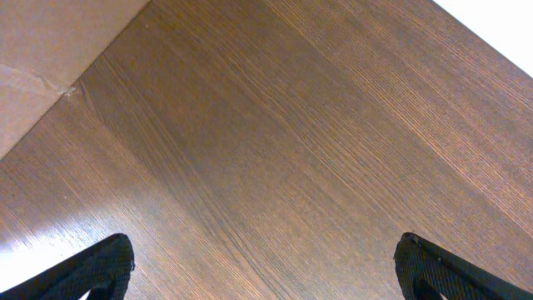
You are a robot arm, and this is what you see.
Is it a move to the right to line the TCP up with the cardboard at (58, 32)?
no

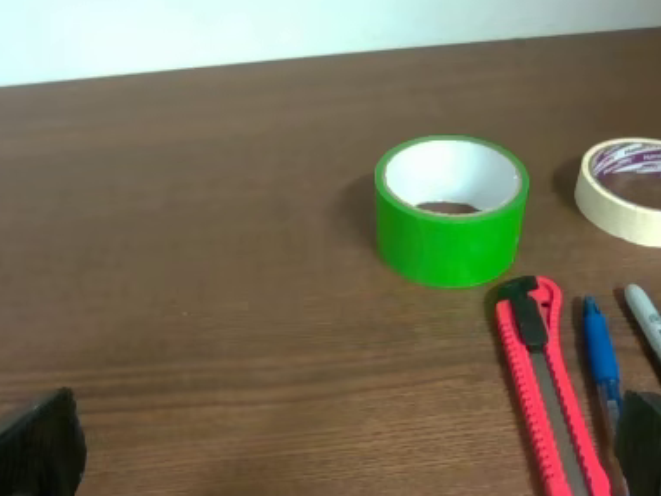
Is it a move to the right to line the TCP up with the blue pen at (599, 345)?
yes

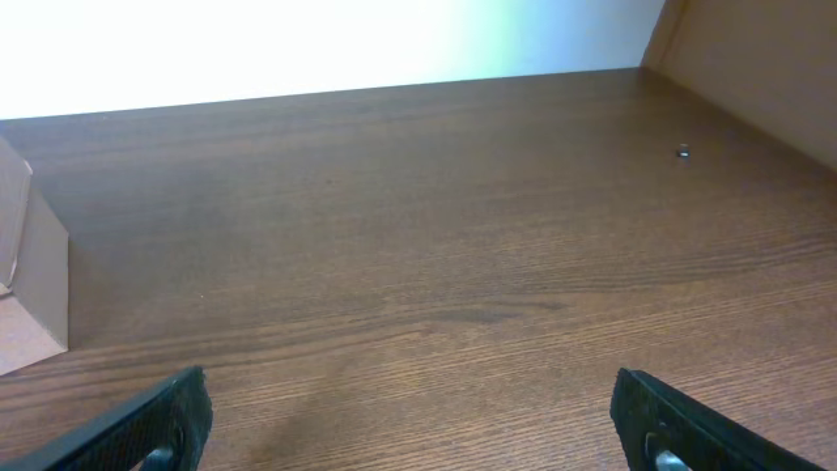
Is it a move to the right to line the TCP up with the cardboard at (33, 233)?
no

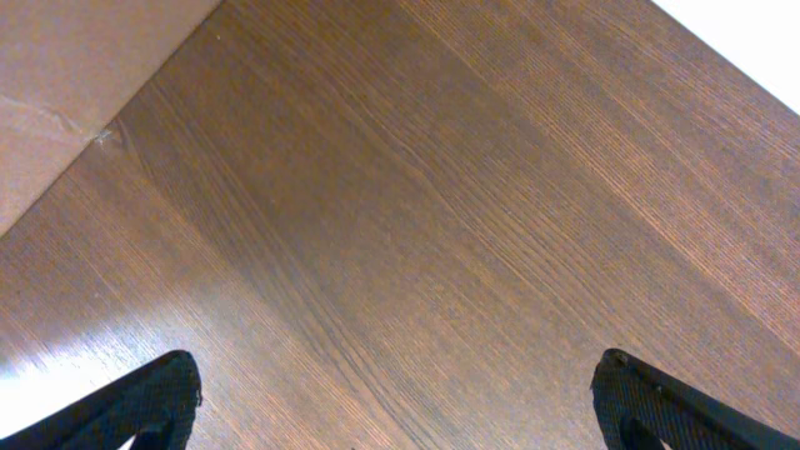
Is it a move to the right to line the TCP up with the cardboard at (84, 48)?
no

